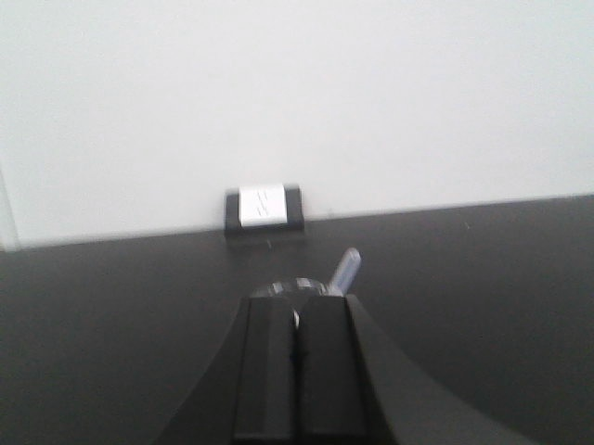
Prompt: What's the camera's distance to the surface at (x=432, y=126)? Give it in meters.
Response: 0.873 m.

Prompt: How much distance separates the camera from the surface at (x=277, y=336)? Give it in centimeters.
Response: 9.7 cm or so.

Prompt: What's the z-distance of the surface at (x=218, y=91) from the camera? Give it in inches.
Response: Roughly 33.2 in.

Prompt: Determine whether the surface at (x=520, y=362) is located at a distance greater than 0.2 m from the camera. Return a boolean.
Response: True

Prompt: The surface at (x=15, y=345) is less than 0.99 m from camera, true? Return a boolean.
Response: True

